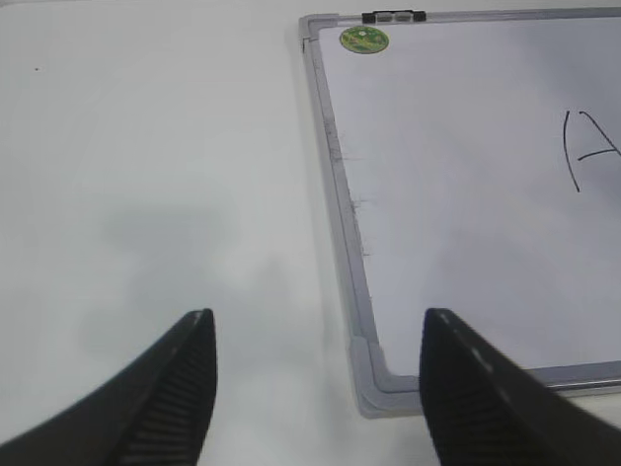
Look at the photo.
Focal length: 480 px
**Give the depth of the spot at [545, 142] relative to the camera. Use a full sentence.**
The distance between the lens and the spot at [545, 142] is 44.1 centimeters.

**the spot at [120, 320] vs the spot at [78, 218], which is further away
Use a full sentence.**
Comparing how far the spot at [120, 320] and the spot at [78, 218] are from the camera, the farther is the spot at [78, 218].

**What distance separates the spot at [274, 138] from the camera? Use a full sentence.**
The distance from the camera to the spot at [274, 138] is 45.2 centimeters.

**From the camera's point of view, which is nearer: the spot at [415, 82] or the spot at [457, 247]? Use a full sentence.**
Between the spot at [415, 82] and the spot at [457, 247], the one closer to the camera is the spot at [457, 247].

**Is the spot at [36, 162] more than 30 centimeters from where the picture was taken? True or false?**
true

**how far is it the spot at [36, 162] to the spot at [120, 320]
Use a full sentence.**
Going straight from the spot at [36, 162] to the spot at [120, 320] covers 18.6 centimeters.

